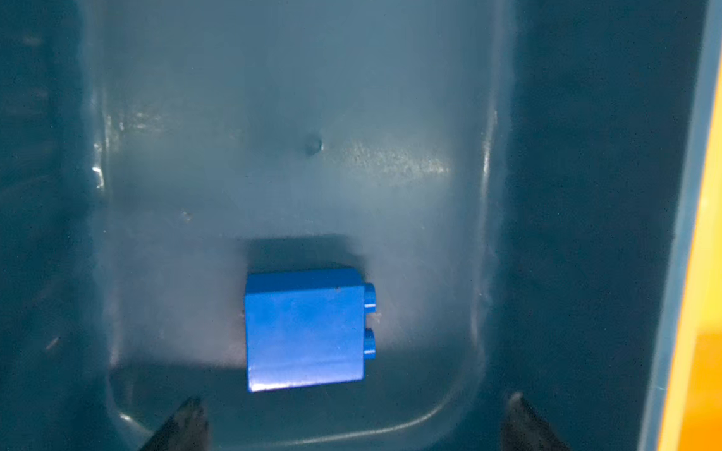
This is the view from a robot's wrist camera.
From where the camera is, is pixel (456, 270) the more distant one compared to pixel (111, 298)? yes
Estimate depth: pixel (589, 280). 128 mm
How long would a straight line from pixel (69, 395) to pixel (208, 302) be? 45 mm
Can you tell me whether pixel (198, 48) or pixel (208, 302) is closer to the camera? pixel (198, 48)
